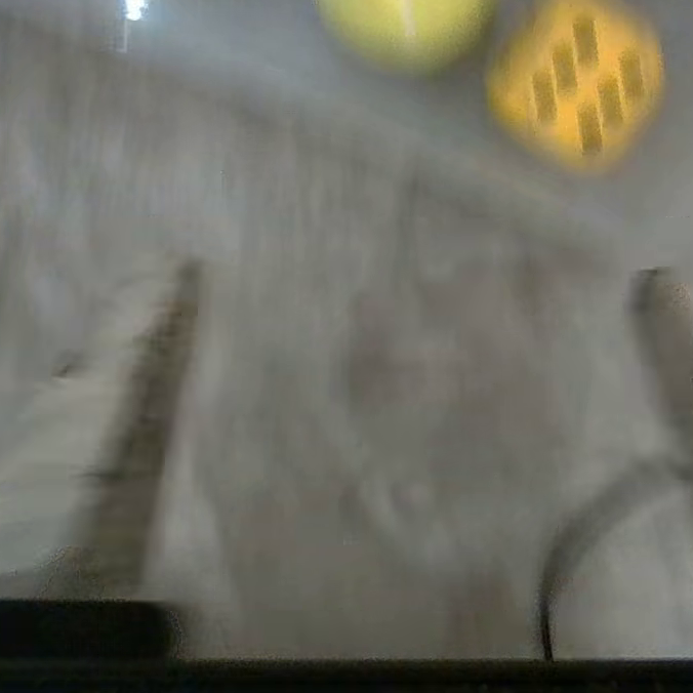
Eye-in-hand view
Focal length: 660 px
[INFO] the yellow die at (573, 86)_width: 2.4 in
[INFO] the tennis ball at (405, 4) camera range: 9.1 in
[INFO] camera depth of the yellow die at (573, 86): 9.7 in
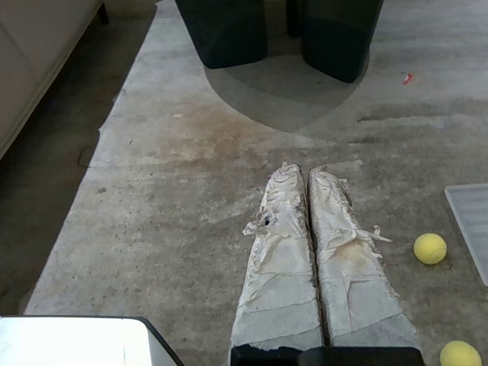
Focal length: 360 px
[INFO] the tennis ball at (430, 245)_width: 2.5 in
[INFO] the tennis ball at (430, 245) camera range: 28.9 in
